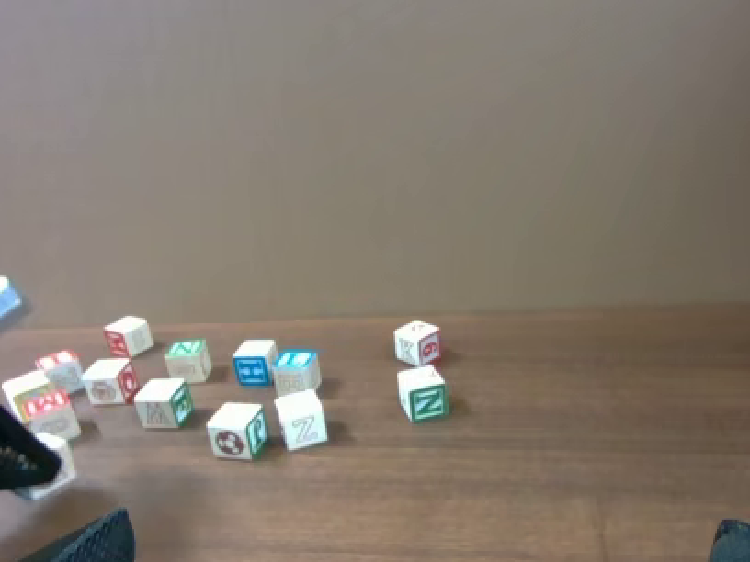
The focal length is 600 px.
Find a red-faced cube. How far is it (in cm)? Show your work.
Location: (109, 377)
Opposite edges: (111, 359), (111, 404)
Apparent span = 404 - 359 = 45 px
Physical span: about 3.9 cm
Depth = focal length * physical span / apparent span = 600 * 3.9 / 45 = 52.0 cm
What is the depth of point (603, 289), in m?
0.618
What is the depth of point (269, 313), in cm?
66.2
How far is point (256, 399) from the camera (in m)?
0.500
